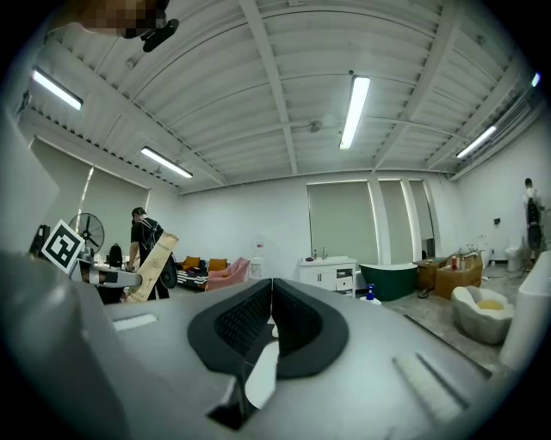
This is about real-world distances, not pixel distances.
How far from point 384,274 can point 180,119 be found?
3.800 m

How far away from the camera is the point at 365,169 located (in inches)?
94.15

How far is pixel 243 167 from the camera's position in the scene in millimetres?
2711

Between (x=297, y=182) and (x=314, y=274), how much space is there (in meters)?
1.963

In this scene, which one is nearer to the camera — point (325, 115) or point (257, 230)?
point (325, 115)

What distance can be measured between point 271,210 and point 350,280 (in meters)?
2.066

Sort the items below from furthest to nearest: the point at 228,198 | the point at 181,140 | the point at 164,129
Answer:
the point at 228,198
the point at 181,140
the point at 164,129

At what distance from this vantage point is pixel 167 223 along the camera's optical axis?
3.170 m

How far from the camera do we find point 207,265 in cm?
283.8

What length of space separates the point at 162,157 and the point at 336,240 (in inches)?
141.11

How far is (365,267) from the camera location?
1.822 meters

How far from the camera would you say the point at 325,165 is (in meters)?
2.569

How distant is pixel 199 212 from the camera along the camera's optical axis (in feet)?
10.914

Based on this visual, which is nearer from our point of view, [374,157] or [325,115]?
[325,115]

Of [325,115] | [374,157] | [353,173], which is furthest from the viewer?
[353,173]

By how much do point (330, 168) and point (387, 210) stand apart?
1621 millimetres

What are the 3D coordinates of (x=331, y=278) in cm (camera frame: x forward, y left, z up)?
(192.0, -92.8, -98.7)

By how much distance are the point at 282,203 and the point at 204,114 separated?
2164 mm

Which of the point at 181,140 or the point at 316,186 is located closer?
the point at 181,140

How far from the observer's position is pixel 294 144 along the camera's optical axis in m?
2.072

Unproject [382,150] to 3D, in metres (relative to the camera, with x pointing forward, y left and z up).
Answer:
(1.878, -2.050, 1.270)

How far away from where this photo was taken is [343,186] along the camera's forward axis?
106.25 inches

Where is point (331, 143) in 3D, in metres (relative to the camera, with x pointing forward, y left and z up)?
(2.003, -1.014, 1.302)
